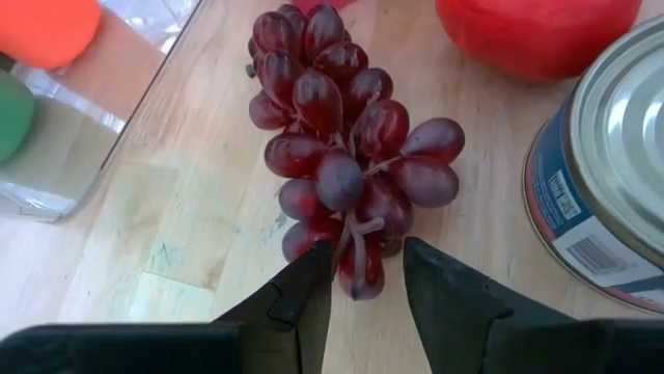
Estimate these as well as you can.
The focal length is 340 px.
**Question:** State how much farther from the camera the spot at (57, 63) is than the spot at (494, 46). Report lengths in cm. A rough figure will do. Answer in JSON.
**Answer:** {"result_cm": 12}

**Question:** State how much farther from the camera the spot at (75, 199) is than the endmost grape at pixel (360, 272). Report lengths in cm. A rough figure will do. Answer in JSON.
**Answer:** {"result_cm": 9}

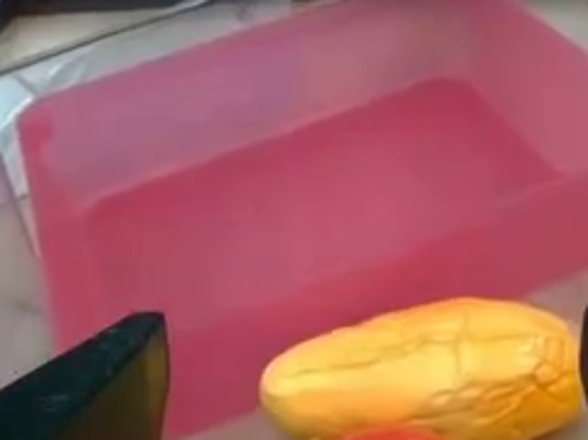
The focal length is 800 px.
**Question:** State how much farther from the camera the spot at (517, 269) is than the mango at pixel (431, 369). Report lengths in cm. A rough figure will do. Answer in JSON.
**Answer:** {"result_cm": 6}

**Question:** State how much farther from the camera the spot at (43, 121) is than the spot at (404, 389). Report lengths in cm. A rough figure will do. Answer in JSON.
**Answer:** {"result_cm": 13}

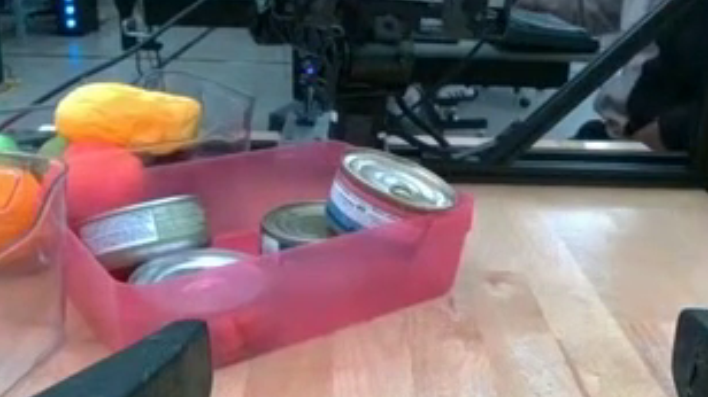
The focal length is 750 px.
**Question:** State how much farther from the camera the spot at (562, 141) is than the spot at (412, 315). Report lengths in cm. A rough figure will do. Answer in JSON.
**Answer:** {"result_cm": 34}

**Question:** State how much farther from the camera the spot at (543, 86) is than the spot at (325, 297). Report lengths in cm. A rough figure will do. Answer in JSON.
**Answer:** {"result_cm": 68}

